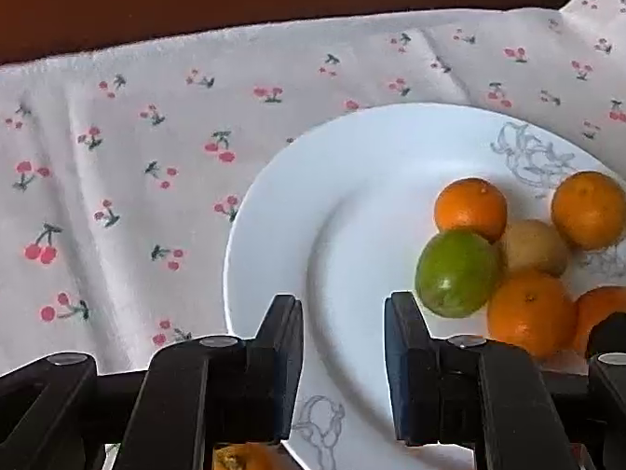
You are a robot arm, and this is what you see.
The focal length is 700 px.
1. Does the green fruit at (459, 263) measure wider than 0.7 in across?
Yes
